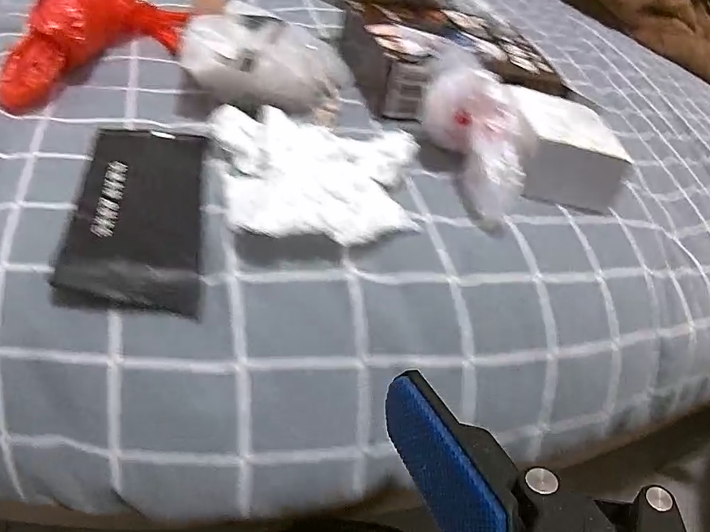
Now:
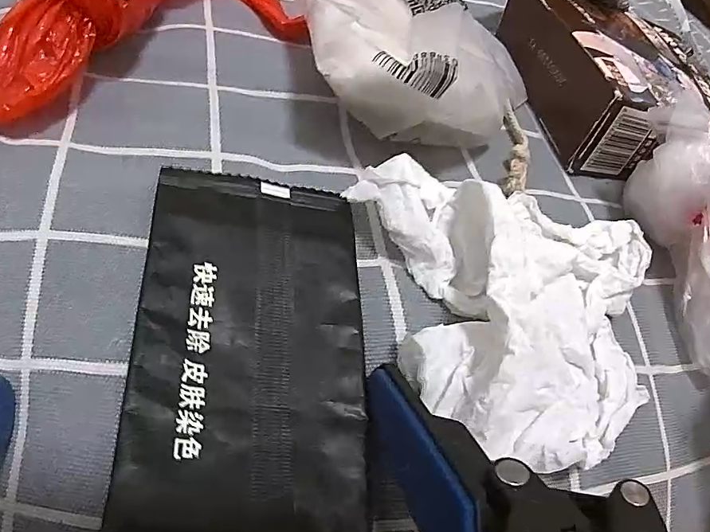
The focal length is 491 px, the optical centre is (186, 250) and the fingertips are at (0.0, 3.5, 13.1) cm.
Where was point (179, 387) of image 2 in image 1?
[97, 208]
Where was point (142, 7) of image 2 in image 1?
[93, 45]
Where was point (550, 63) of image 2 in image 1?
[360, 51]
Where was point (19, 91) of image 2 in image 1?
[21, 88]
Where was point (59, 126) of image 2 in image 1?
[42, 110]
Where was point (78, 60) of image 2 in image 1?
[54, 73]
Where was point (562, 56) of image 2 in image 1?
[365, 43]
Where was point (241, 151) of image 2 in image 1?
[146, 118]
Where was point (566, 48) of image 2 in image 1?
[365, 38]
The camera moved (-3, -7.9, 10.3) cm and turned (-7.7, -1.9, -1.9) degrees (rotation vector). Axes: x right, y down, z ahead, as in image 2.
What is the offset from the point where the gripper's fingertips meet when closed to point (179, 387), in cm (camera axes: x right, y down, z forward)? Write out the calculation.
In image 1: (97, 208)
Lens distortion: small
Without the rotation = (97, 208) rotated by (7.7, 1.9, 1.9) degrees = (115, 138)
Parallax in y = 138 - 387 = -249 px
Pixels from centre = 138 - 250 = -112 px
Depth = (focal length · move down - pixels from centre · move ahead) / parallax = (491 · (-7.9) - (-112) · 10.3) / (-249) = (-3878.9 - (-1153.6)) / (-249) = -2725.3 / (-249) = 10.9 cm
Right of the camera = (x - centre x) · depth / focal length = (179 - 186) · 10.9 / 491 = -0.2 cm
Down from the camera = (y - centre y) · depth / focal length = (387 - 250) · 10.9 / 491 = 3.0 cm
Offset = (right, down, depth) - fingertips = (-0.2, 3.0, 10.9) - (0.0, 3.5, 13.1) = (-0.2, -0.5, -2.2) cm
Is that point where the fingertips would close? yes
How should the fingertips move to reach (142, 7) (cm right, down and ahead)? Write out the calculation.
In image 1: (93, 45)
Lens distortion: too large to triangulate
Estimated depth ≈ 16.3 cm
Right of the camera ≈ -1.6 cm
Down from the camera ≈ -8.9 cm
Offset = (right, down, depth) - fingertips = (-1.6, -8.9, 16.3) - (0.0, 3.5, 13.1) = (-1.6, -12.4, 3.2) cm
Is that point where the fingertips would close? no
